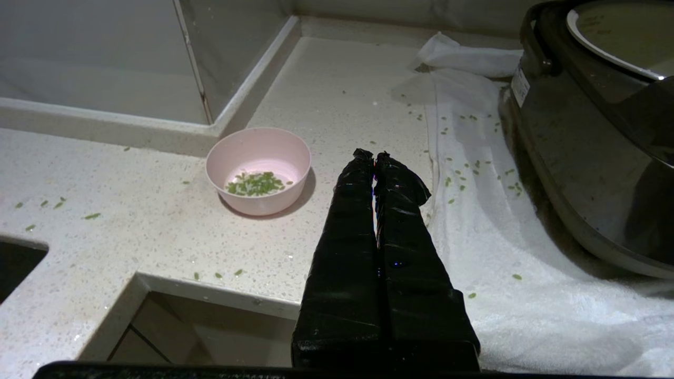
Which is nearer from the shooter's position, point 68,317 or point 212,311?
point 68,317

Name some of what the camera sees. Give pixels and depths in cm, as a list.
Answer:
- bowl (258, 169): 44.3 cm
- rice cooker (589, 158): 31.2 cm

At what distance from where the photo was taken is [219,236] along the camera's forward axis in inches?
14.88

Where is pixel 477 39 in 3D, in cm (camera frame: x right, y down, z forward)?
(27.7, -31.3, 68.2)

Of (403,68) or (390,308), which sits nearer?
(390,308)

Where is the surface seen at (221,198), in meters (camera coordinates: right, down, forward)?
(-0.142, 0.003, 0.415)

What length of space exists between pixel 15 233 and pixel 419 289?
469 mm

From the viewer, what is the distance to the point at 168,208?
1.316ft

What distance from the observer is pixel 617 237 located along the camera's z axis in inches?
12.03

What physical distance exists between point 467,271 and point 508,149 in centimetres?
22.3

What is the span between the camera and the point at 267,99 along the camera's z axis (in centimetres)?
56.4

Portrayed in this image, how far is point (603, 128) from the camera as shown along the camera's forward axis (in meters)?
0.292

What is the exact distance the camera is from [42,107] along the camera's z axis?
0.457m

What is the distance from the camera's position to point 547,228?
393mm

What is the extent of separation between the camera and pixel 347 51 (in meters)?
0.693

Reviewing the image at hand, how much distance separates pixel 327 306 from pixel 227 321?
1.345 feet

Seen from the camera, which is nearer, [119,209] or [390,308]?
[390,308]

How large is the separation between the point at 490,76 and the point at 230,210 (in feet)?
1.693
